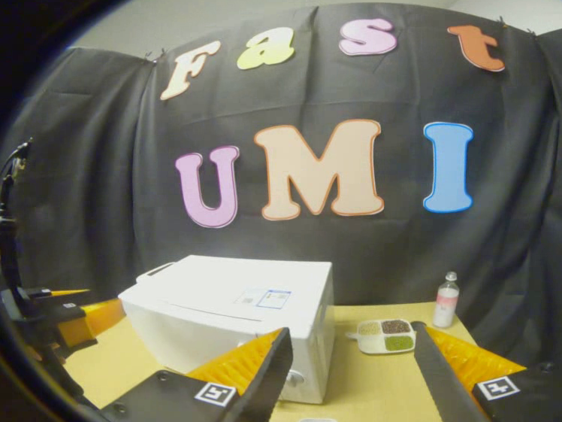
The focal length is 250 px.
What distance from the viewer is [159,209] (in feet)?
2.832

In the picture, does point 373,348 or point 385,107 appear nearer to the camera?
point 373,348

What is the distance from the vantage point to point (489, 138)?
50.0 cm

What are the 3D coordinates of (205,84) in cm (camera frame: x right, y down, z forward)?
(-32.4, -53.1, 75.4)

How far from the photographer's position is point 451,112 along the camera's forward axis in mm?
530

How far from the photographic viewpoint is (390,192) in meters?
0.632

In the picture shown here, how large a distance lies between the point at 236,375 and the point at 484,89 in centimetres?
93.7

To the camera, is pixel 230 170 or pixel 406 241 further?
pixel 230 170

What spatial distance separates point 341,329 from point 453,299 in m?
0.342

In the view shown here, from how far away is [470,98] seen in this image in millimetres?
497

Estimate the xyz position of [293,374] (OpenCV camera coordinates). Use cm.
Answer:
(-0.2, 29.3, 30.5)

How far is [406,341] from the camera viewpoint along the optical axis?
0.473m

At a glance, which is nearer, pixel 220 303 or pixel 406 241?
pixel 220 303

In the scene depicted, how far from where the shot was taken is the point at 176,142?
80.7 cm

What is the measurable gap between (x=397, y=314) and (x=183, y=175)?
907 millimetres

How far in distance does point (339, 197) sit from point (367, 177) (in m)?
0.105

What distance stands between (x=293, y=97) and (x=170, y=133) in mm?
477

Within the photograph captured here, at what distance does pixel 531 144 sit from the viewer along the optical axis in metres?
0.422

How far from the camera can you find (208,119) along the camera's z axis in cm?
77.7

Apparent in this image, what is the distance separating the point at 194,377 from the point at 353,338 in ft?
2.009

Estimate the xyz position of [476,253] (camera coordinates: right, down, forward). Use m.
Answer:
(0.605, 0.143, 0.558)

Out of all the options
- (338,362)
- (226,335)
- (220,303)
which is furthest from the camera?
(338,362)

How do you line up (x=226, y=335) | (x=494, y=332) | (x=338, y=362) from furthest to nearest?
(x=494, y=332) → (x=338, y=362) → (x=226, y=335)
